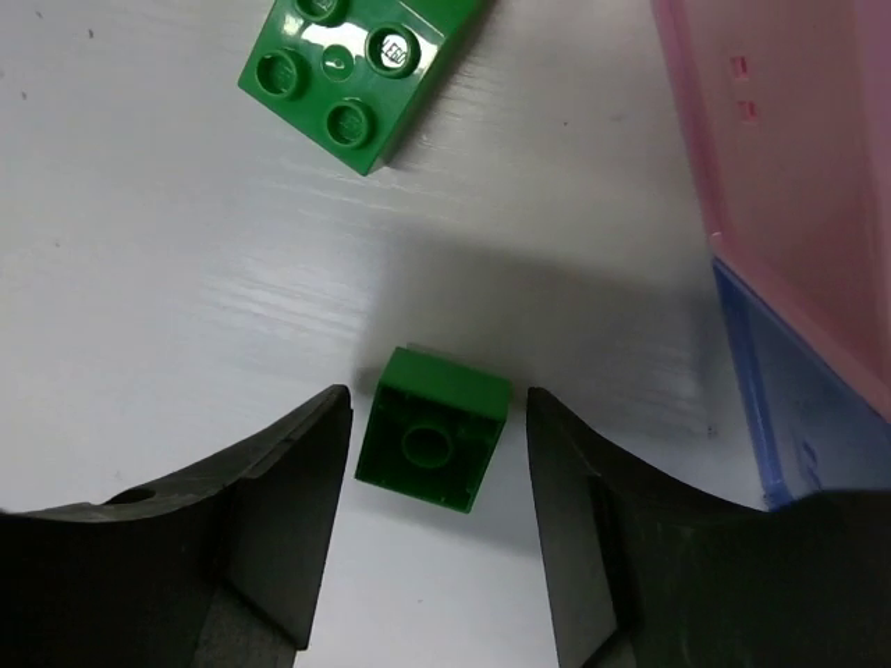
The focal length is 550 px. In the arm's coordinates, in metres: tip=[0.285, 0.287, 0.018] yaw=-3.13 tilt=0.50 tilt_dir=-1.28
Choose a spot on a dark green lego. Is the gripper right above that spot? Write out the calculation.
Dark green lego: pixel (437, 418)
Where the gripper would land: (436, 400)
Error right in the picture ~ 0.004 m
Error up in the picture ~ 0.004 m
Picture right, in the arm's axes = (cos(yaw), sin(yaw)) = (cos(-3.13), sin(-3.13)) = (-1.000, -0.012)
Picture up, in the arm's axes = (-sin(yaw), cos(yaw)) = (0.012, -1.000)
Move = error right * picture right + error up * picture up = 0.004 * (-1.000, -0.012) + 0.004 * (0.012, -1.000) = (-0.004, -0.004) m
New position = tip + move = (0.285, 0.287) + (-0.004, -0.004) = (0.281, 0.283) m
Length of the move = sqrt((-0.004)**2 + (-0.004)**2) = 0.006 m
Lined up (within 0.02 m)? 0.006 < 0.02, so yes
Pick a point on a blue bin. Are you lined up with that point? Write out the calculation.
Blue bin: pixel (817, 437)
Where the gripper would land: (436, 400)
Error right in the picture ~ 0.076 m
Error up in the picture ~ 0.021 m (as if seen from straight overhead; perspective puts the point's pixel below the landing spot)
Picture right, in the arm's axes = (cos(yaw), sin(yaw)) = (cos(-3.13), sin(-3.13)) = (-1.000, -0.012)
Picture up, in the arm's axes = (-sin(yaw), cos(yaw)) = (0.012, -1.000)
Move = error right * picture right + error up * picture up = 0.076 * (-1.000, -0.012) + 0.021 * (0.012, -1.000) = (-0.076, -0.022) m
New position = tip + move = (0.285, 0.287) + (-0.076, -0.022) = (0.209, 0.265) m
Length of the move = sqrt((-0.076)**2 + (-0.022)**2) = 0.079 m
Lined up (within 0.02 m)? 0.079 >= 0.02, so no
